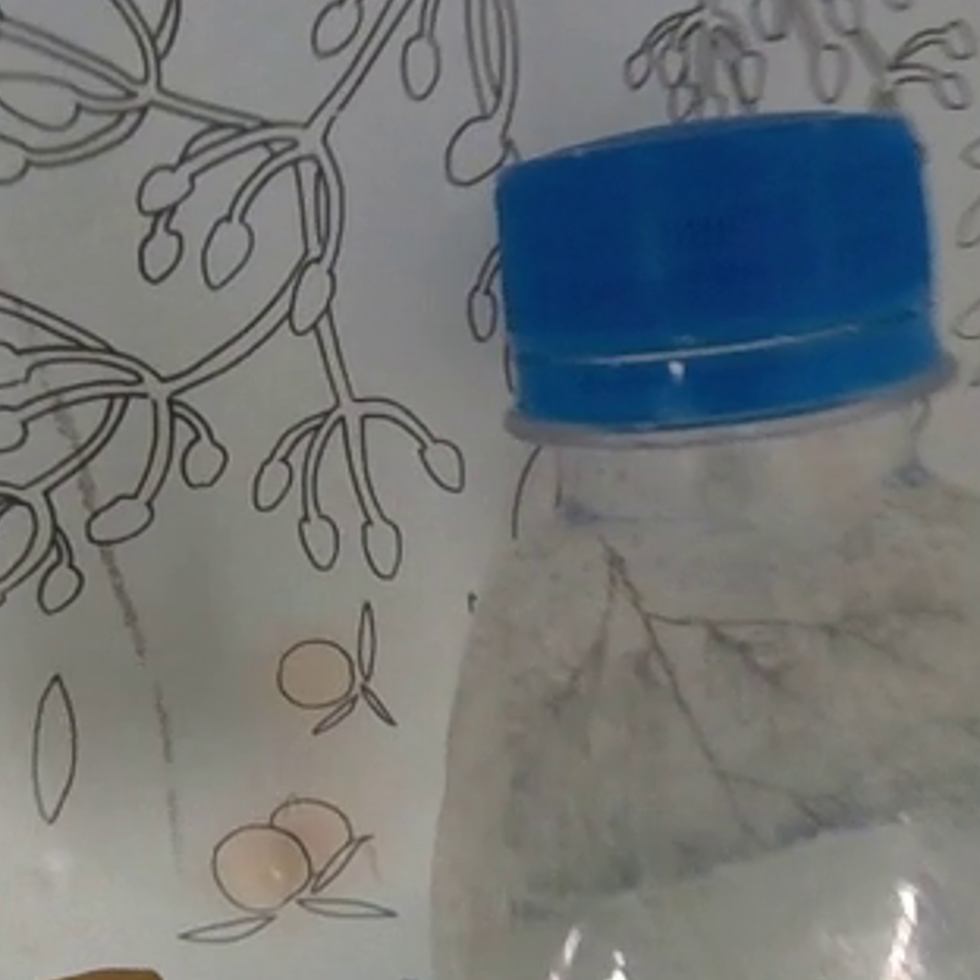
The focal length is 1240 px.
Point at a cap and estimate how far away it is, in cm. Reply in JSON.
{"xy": [724, 271], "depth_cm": 7.6}
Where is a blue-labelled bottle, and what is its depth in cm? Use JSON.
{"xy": [802, 846], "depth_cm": 8.2}
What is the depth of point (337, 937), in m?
0.122
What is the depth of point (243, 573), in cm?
10.7
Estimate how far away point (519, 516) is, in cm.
11.2
